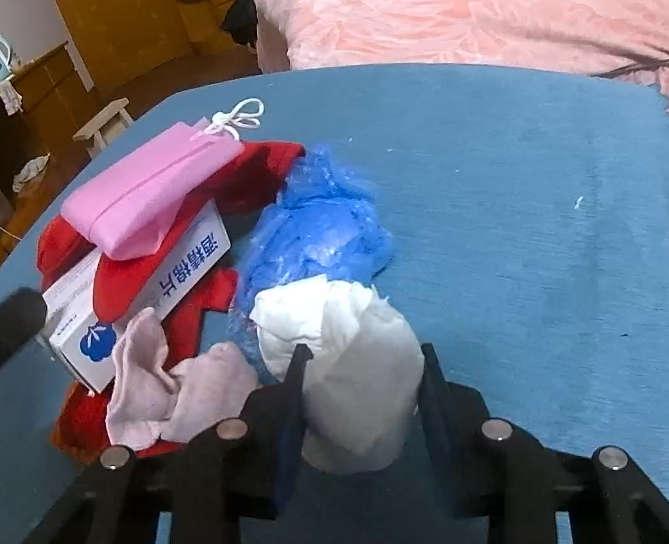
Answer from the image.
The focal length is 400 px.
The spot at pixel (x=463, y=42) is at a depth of 45.3 cm.
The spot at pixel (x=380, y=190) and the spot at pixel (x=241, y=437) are 18.1 cm apart.
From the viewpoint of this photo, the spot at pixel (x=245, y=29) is 144.7 cm away.
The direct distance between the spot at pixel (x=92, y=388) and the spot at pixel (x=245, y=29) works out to 173.7 cm.
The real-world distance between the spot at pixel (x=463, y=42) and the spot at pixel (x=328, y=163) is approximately 41.3 cm.
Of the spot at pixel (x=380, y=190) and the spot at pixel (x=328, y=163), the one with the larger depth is the spot at pixel (x=380, y=190).
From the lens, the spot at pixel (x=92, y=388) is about 13.5 cm away.
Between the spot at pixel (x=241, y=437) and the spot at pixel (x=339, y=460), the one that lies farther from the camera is the spot at pixel (x=339, y=460).
